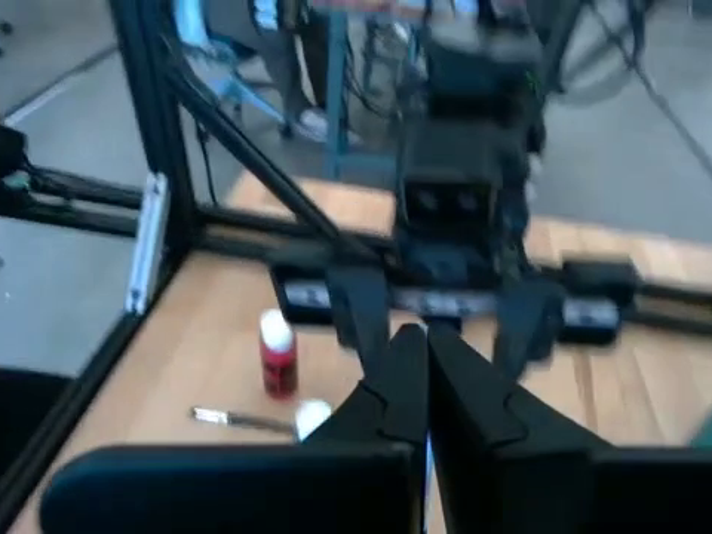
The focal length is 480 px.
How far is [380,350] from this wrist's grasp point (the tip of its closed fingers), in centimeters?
11.4

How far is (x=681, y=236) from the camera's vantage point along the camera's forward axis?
209.1cm

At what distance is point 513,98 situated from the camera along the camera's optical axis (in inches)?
9.69

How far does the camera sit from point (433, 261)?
24.4 centimetres

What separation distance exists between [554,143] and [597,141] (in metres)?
0.279

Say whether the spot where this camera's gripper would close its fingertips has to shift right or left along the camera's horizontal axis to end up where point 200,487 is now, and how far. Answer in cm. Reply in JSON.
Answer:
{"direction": "left", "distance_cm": 2.8}

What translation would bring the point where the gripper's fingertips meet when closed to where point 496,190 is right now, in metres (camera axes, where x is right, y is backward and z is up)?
(0.045, -0.100, 0.051)

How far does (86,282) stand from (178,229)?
1258mm

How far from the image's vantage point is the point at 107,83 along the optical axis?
2735 millimetres

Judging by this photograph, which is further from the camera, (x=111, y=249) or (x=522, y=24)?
(x=111, y=249)

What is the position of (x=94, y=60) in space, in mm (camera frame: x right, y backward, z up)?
(-1566, -2950, 1242)

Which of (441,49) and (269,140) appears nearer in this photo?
(441,49)

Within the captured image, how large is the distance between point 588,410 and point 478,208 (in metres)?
0.367

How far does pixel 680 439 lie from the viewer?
1.526 feet

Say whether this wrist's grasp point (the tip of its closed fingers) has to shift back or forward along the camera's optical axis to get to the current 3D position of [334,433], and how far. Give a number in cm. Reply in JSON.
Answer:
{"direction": "back", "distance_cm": 4.8}

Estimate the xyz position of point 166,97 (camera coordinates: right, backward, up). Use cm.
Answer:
(-18.6, -48.3, 16.8)

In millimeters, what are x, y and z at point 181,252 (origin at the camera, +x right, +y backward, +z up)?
(-214, -606, 18)

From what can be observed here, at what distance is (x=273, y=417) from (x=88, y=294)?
1392mm

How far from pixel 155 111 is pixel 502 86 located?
0.376m

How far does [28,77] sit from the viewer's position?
2.715 m

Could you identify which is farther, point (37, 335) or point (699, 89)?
point (699, 89)

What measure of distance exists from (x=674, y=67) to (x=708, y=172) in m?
1.736

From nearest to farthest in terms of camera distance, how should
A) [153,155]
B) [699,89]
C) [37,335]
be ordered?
[153,155], [37,335], [699,89]

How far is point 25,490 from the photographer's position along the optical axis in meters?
0.401

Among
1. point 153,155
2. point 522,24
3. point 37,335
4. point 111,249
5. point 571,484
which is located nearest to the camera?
point 571,484

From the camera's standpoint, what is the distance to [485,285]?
243 millimetres

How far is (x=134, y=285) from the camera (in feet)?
1.782
